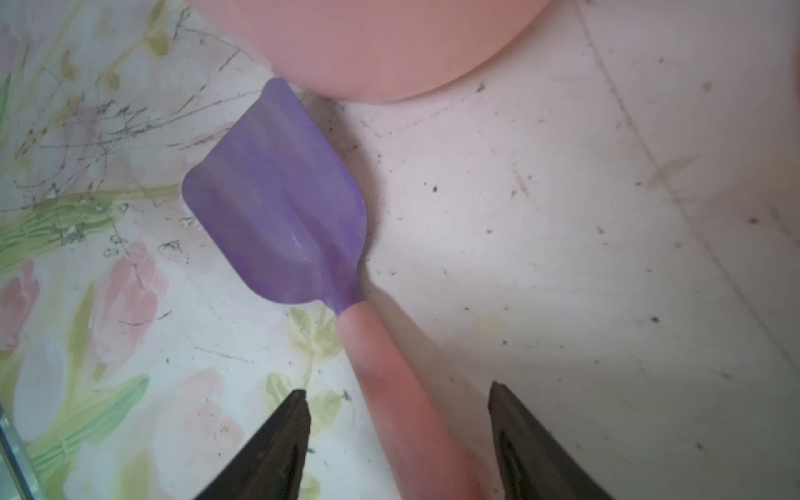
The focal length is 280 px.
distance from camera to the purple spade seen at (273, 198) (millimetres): 132
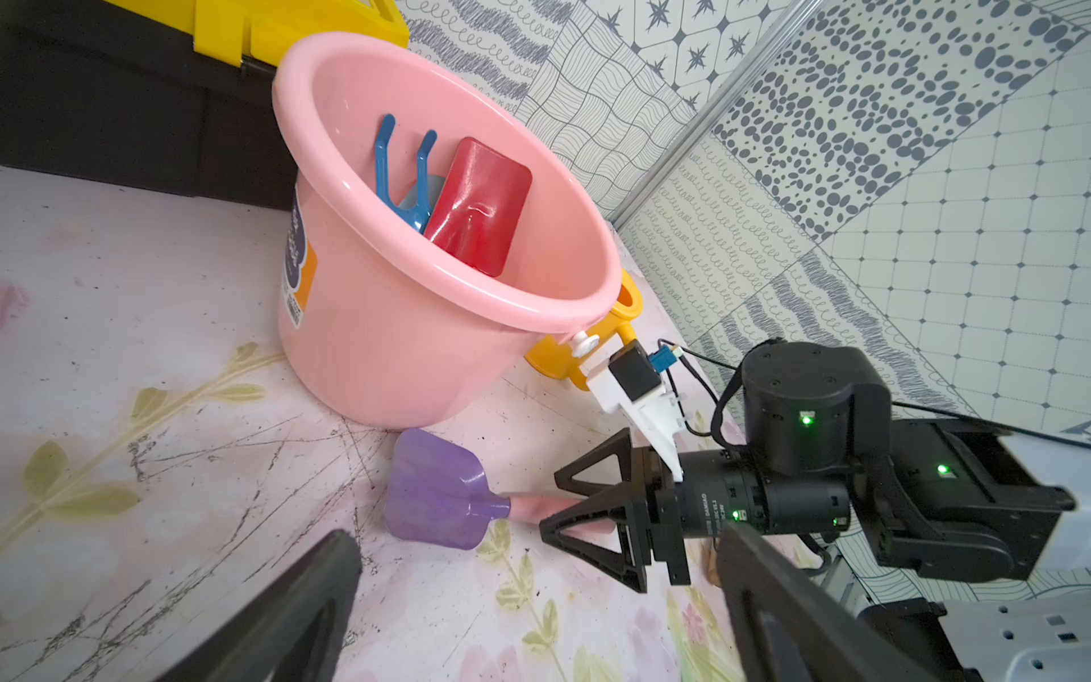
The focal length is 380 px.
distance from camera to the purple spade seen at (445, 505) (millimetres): 266
